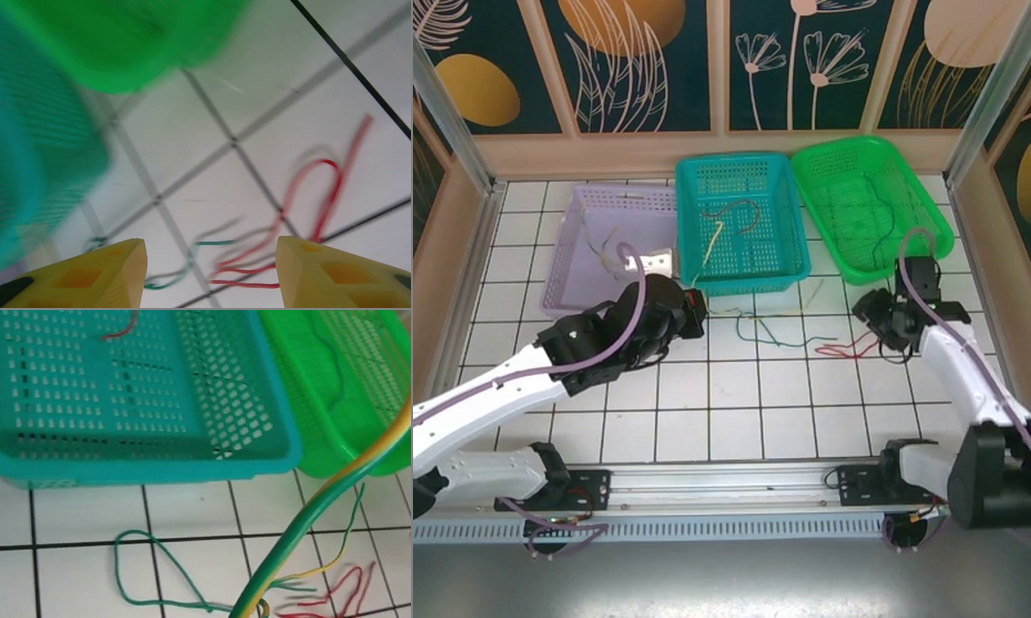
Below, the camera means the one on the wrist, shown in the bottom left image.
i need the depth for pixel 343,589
46.5cm.
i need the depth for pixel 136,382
45.3cm.
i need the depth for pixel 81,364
43.1cm.
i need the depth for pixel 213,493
43.9cm.
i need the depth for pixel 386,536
54.2cm.
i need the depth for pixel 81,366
43.0cm.
